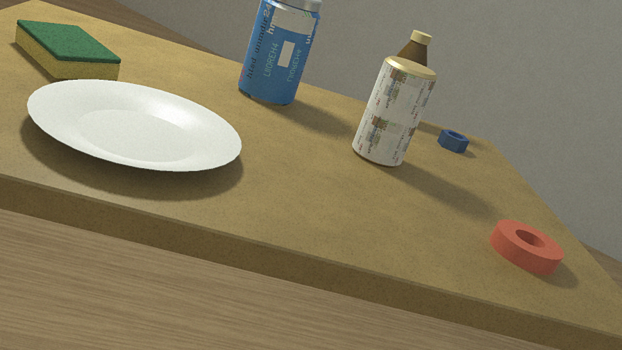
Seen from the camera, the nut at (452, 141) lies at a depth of 82 centimetres.
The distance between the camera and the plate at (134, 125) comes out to 54 centimetres.
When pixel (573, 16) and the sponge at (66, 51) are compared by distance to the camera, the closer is the sponge at (66, 51).
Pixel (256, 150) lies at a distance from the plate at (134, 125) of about 13 centimetres.
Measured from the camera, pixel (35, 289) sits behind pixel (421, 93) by 70 centimetres.
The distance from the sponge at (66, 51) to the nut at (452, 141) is 53 centimetres.
